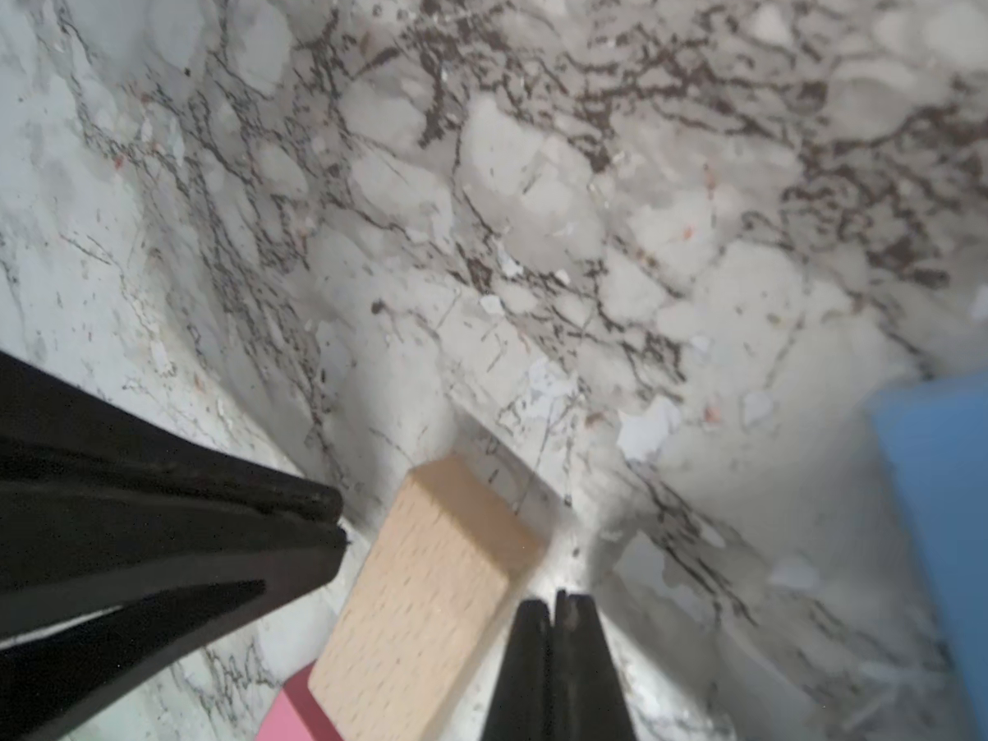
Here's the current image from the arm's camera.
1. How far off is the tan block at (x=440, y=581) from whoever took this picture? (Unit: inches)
4.2 in from the camera.
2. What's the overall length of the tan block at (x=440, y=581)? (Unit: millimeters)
Approximately 59 mm.
